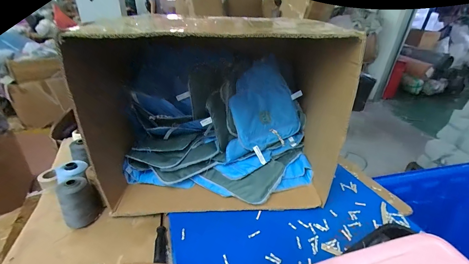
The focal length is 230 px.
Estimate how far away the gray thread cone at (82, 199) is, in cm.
55.0
